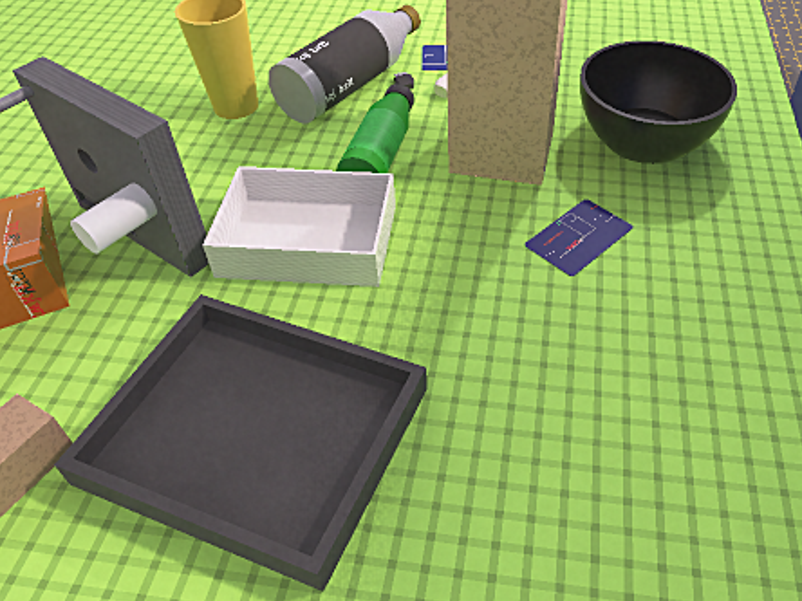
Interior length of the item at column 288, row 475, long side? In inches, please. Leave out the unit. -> 6.7
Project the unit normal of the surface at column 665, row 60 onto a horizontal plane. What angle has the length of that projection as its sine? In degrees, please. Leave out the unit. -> 79
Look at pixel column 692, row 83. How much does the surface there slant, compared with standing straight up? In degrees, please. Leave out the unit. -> 21
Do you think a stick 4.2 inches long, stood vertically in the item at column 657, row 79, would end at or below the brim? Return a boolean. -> False
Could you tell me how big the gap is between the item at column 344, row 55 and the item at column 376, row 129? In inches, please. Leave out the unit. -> 1.4
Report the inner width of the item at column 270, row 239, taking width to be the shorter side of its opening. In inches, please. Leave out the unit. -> 3.7
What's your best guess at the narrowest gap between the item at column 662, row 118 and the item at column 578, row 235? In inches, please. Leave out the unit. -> 2.4
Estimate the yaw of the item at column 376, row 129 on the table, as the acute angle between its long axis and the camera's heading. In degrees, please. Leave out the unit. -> 20
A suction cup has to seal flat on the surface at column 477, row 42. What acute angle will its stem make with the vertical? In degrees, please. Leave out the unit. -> 90
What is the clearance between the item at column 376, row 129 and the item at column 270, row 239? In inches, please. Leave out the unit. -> 0.4
